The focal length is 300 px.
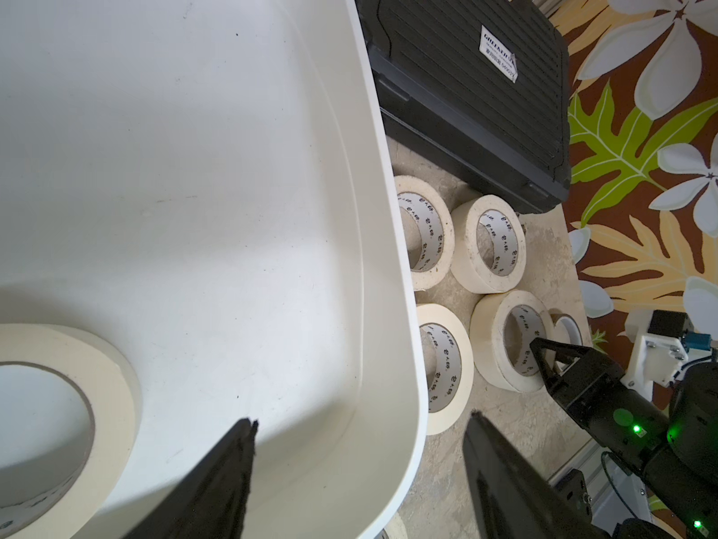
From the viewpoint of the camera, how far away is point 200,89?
10.21 inches

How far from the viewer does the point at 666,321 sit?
0.298m

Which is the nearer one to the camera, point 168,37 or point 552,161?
point 168,37

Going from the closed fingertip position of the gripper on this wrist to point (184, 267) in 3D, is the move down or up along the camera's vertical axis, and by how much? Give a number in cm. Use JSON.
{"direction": "up", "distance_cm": 5.0}

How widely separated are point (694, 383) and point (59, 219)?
45.9cm

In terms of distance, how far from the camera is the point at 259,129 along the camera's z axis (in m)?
0.280

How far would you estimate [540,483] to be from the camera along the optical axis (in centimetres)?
6.8

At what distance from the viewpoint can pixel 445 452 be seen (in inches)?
13.43

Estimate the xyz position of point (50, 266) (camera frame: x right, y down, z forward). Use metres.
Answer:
(-0.201, -0.002, 0.201)

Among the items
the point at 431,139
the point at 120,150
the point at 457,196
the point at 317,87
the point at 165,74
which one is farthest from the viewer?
the point at 457,196

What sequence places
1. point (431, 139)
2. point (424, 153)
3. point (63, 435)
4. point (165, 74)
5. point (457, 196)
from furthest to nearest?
point (457, 196), point (424, 153), point (431, 139), point (165, 74), point (63, 435)

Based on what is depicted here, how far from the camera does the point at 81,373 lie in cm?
17.4

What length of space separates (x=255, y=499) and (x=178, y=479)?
5.6 centimetres

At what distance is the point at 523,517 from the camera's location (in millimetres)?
67

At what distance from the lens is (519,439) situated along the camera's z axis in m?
0.403

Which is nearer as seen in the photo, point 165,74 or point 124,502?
point 124,502

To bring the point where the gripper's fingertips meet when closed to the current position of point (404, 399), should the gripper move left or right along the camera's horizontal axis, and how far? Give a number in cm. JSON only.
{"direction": "right", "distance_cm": 3.3}

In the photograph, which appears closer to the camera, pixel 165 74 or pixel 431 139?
pixel 165 74

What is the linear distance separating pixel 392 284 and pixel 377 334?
0.047m

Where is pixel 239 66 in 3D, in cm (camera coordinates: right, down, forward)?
(-11.0, -17.5, 27.8)

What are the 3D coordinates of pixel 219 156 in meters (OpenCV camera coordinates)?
(-0.119, -0.090, 0.260)

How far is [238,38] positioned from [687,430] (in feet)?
1.548

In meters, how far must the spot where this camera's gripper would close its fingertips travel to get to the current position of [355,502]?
0.149

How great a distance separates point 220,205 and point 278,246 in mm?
57

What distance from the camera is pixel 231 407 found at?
0.788 feet

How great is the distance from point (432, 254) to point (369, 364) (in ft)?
0.461

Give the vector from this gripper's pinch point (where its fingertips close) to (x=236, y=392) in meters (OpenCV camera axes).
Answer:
(-0.099, 0.042, 0.147)
